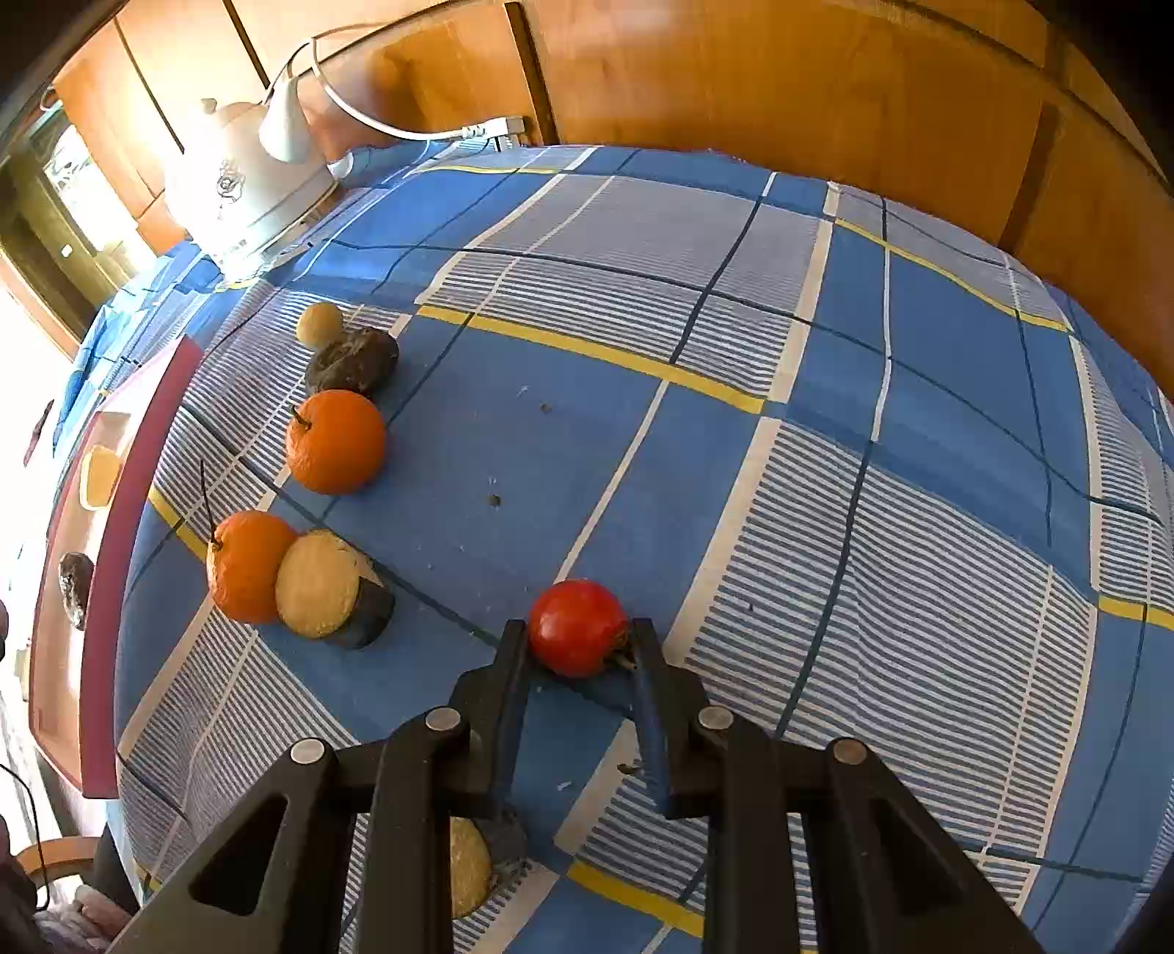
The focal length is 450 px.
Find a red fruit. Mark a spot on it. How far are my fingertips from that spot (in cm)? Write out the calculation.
Where the fingertips would meet: at (580, 636), depth ≈ 12.9 cm
Red fruit: at (577, 621), depth ≈ 10.7 cm
Forward = object depth - fingertip depth = 10.7 - 12.9 = -2.2 cm
Right of the fingertips ≈ -0.1 cm
Down from the fingertips ≈ -1.0 cm
Distance = √(forward² + right² + down²) = √((-2.2)² + (-0.1)² + (-1.0)²) = 2.4 cm
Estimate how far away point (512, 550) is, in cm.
13.9
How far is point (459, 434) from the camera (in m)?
0.161
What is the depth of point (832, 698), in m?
0.102
